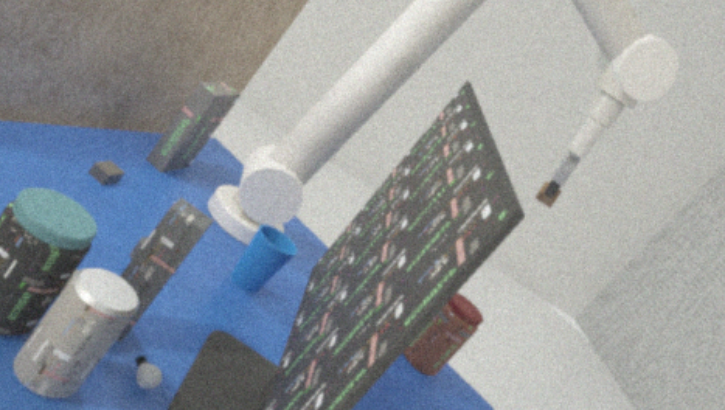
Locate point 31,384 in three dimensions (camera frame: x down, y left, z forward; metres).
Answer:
(0.173, 0.314, 0.758)

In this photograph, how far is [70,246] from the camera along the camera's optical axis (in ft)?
2.522

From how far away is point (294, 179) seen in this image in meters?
1.290

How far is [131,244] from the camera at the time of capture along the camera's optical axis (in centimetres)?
109.6

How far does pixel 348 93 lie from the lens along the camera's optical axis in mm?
1262

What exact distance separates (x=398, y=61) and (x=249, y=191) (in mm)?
325

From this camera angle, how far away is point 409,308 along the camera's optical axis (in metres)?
0.605

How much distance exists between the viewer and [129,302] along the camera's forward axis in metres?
0.762

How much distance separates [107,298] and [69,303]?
3.3cm

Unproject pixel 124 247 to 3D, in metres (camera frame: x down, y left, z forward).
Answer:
(0.060, 0.321, 1.079)

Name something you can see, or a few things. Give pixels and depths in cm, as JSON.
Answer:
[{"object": "monitor", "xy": [353, 309], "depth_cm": 77.6}, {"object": "block", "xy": [106, 173], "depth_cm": 117.4}, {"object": "cup", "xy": [263, 258], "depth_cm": 116.5}, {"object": "jar", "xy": [444, 336], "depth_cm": 132.7}]

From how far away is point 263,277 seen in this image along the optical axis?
1.182 m

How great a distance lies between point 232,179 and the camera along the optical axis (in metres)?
1.520

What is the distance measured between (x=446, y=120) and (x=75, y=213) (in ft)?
1.594
